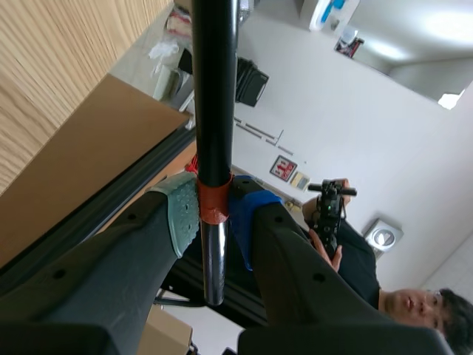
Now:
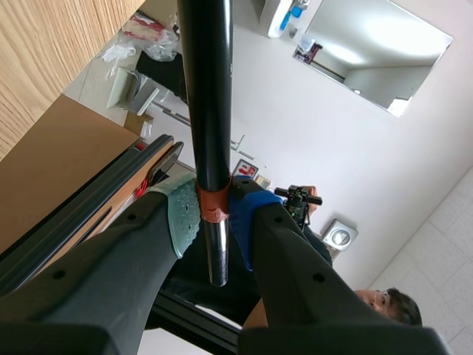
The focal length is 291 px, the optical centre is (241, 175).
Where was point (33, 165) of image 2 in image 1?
[94, 139]
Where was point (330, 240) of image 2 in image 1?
[372, 240]
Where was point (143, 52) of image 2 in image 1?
[185, 49]
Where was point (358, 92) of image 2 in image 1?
[404, 85]
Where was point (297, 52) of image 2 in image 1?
[339, 45]
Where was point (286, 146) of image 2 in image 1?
[326, 142]
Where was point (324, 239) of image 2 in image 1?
[365, 239]
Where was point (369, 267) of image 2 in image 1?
[414, 271]
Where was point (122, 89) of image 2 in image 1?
[165, 86]
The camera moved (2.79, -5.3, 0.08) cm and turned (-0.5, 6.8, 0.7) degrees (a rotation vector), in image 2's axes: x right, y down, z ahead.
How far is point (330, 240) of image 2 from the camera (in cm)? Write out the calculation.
Same point in image 1: (372, 240)
Lens distortion: small
Without the rotation = (372, 240) rotated by (0.5, -6.8, -0.7) degrees = (333, 233)
Shift in y = 233 - 240 = -7 px, too small to triangulate
Depth ~ 247.8 cm
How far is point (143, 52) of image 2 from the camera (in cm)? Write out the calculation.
Same point in image 1: (185, 49)
Lens distortion: small
Without the rotation = (185, 49) rotated by (0.5, -6.8, -0.7) degrees = (146, 43)
Shift in y = 43 - 52 = -9 px, too small to triangulate
Depth ~ 188.8 cm
